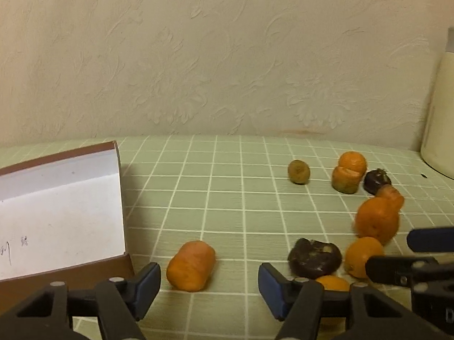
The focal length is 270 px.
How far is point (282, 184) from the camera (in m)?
0.309
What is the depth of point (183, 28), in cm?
36.9
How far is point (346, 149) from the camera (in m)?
0.400
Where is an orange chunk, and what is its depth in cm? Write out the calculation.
Pixel: (191, 265)
Opposite edges: (180, 290), (203, 241)
Size in the image = √((203 − 180)² + (290 − 241)²) = 54 px
Physical size ≈ 3.8 cm
Distance = focal length × physical size / size in the image = 270 × 3.8 / 54 = 19.0 cm
